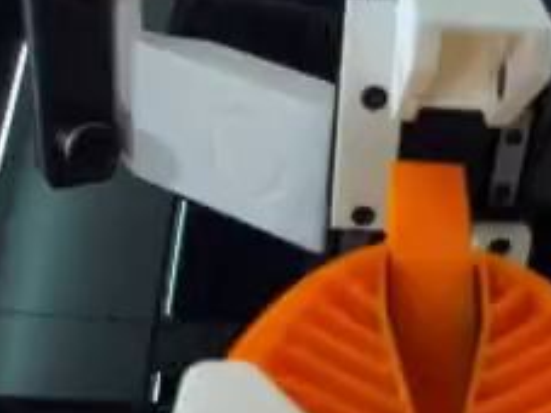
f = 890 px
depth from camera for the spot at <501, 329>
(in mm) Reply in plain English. Roughly 144 mm from the viewpoint.
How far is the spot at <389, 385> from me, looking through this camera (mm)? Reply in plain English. Looks like 132 mm.
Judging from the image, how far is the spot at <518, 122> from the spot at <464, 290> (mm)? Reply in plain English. About 124 mm apart.
